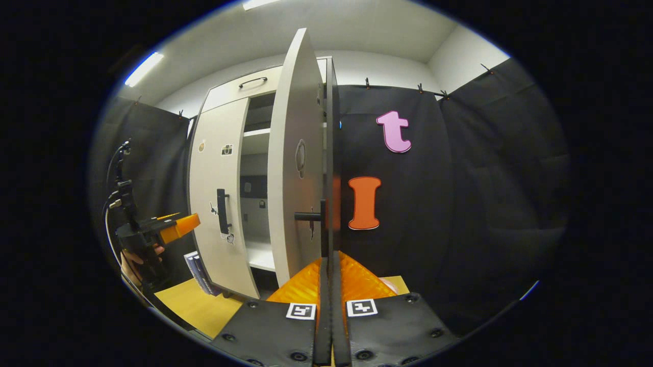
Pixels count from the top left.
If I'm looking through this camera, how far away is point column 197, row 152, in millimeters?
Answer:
Estimated at 450 mm.
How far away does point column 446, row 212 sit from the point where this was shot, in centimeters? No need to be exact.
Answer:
Roughly 76 cm.
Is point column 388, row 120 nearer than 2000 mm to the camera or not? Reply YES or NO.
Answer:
YES.
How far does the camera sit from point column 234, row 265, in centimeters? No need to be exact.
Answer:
45 cm.
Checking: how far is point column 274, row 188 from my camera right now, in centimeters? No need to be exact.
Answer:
The depth is 14 cm.
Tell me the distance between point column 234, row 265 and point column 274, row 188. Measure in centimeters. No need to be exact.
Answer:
About 52 cm.
